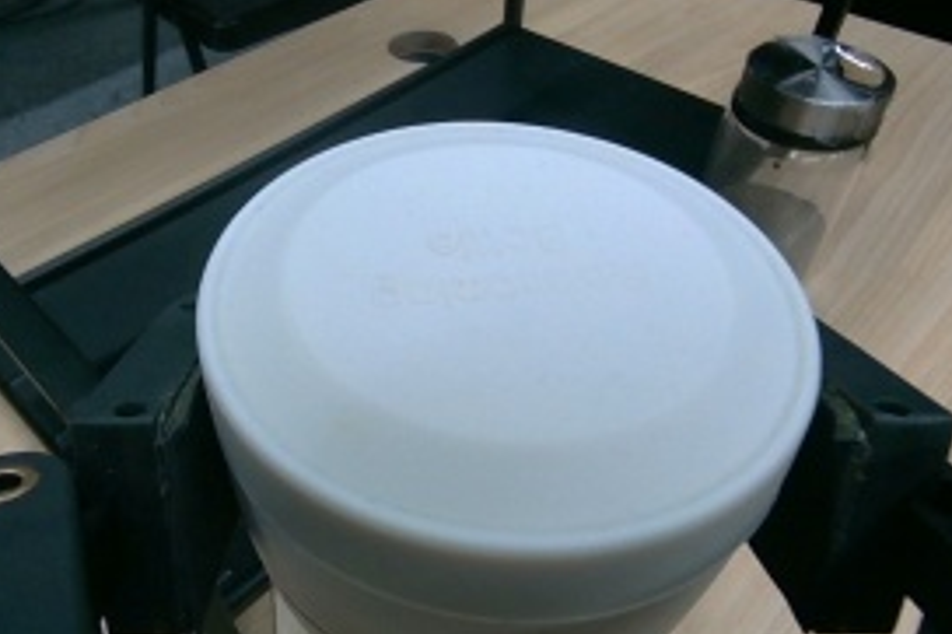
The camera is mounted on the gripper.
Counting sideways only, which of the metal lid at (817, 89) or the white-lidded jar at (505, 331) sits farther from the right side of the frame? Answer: The white-lidded jar
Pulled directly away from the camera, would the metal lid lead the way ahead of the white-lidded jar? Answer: Yes
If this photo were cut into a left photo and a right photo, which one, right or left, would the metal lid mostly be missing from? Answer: Left
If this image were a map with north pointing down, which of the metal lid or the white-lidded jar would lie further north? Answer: The white-lidded jar
